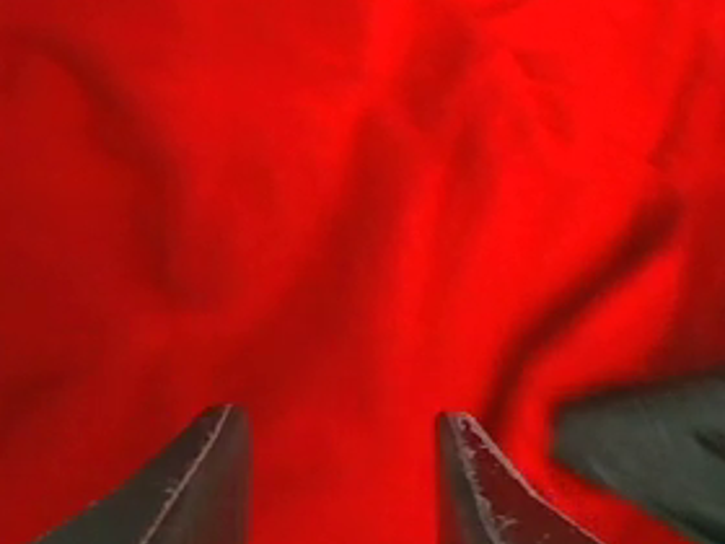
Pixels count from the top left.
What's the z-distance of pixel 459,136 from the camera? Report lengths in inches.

I'd say 8.2in.

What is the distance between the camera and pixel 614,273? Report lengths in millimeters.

Close to 254mm.

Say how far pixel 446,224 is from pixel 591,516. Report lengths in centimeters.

It comes to 9.5cm.

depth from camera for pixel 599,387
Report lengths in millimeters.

247mm, roughly.

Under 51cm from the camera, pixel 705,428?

yep

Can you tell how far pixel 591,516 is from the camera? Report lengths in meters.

Roughly 0.258m from the viewpoint.

